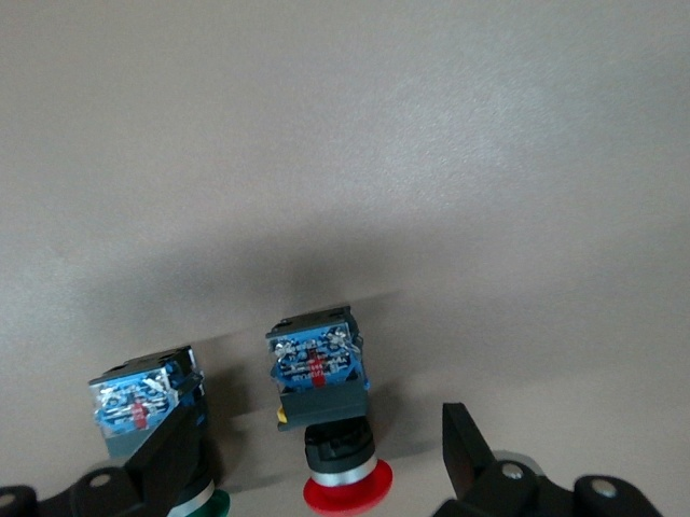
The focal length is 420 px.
(1) How far away from the viewer does the red button at (x=323, y=415) sit?
[A] 17 centimetres [B] 9 centimetres [C] 33 centimetres [D] 65 centimetres
Solution: A
(2) Report the depth value at the spot at (x=3, y=168).
[A] 33 centimetres [B] 11 centimetres [C] 19 centimetres
Solution: C
(3) Estimate depth: the spot at (x=61, y=282).
[A] 30 centimetres [B] 20 centimetres
Solution: B
(4) Depth estimate for the spot at (x=626, y=431), please.
[A] 33 centimetres [B] 57 centimetres [C] 19 centimetres
Solution: C
(5) How much distance separates the camera from the spot at (x=396, y=206)?
[A] 11 centimetres [B] 18 centimetres
Solution: B
(6) What's the distance from my viewpoint to the spot at (x=113, y=277)?
[A] 20 centimetres [B] 31 centimetres
Solution: A
(7) Find the distance between the spot at (x=21, y=259) and the camera.
[A] 20 centimetres [B] 38 centimetres
Solution: A
